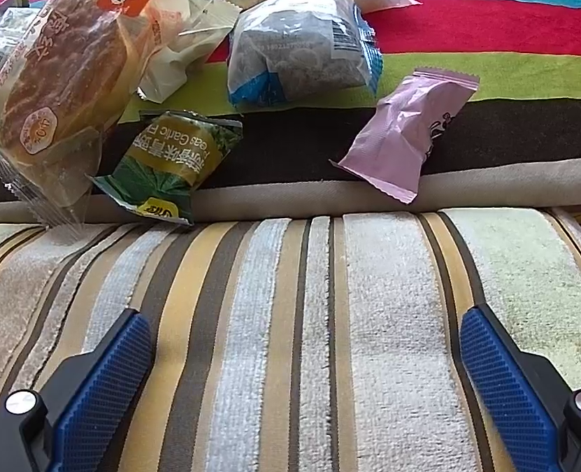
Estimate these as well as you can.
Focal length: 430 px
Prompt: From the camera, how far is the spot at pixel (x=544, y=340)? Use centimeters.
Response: 10.9 cm

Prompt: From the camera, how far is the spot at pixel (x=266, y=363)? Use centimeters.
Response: 10.6 cm

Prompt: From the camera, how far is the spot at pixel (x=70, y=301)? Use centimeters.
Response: 12.4 cm

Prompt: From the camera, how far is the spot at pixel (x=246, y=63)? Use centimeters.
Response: 18.6 cm

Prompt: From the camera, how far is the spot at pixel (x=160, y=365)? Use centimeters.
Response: 10.7 cm

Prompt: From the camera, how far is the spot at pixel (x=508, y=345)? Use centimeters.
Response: 9.0 cm

